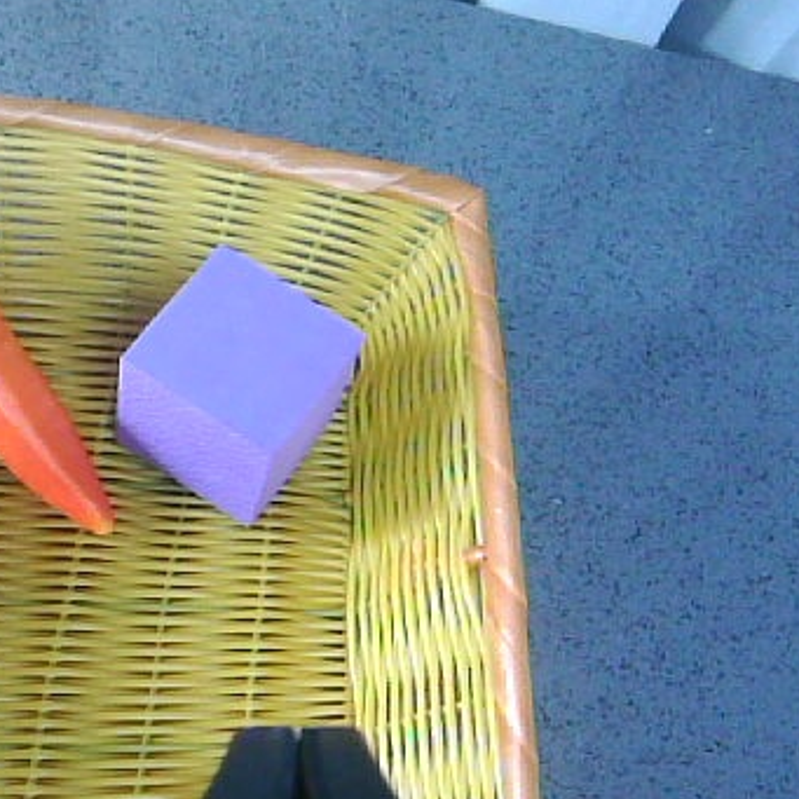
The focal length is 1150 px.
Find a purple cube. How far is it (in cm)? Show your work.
Pixel: (235, 380)
Opposite edges: (170, 472), (294, 287)
Size in the image = sqrt((294 - 170)**2 + (472 - 287)**2) = 223 px
Real size ~ 7.7 cm
Depth = focal length * real size / size in the image = 1150 * 7.7 / 223 = 39.7 cm
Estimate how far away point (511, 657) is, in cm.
35.6
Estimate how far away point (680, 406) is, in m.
0.496
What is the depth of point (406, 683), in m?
0.387
